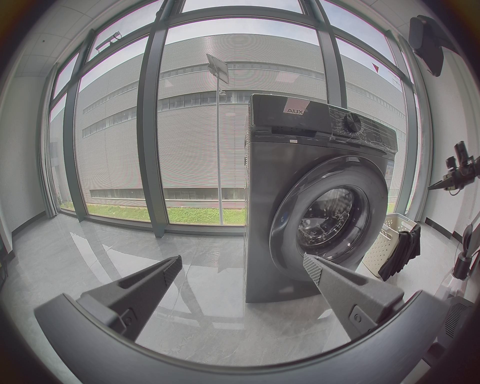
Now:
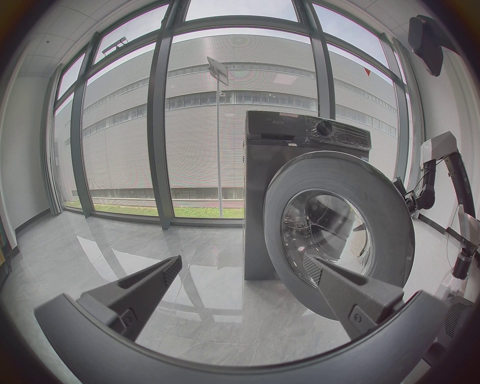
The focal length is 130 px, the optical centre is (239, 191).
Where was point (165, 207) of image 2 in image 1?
[158, 213]
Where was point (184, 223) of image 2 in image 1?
[180, 230]
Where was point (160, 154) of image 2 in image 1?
[151, 155]
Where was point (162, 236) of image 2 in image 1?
[156, 245]
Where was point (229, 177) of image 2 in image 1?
[229, 177]
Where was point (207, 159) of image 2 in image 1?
[206, 159]
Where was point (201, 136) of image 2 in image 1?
[197, 134]
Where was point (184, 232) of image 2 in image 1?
[179, 241]
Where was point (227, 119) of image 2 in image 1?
[228, 118]
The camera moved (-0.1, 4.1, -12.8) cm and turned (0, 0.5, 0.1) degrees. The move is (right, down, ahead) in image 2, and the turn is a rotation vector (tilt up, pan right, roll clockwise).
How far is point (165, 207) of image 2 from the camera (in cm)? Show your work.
Match in image 1: (158, 213)
Lens distortion: too large to triangulate
Depth by eye ≈ 111.2 cm
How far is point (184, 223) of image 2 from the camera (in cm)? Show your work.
Match in image 1: (180, 230)
Lens distortion: too large to triangulate
Depth by eye ≈ 119.7 cm
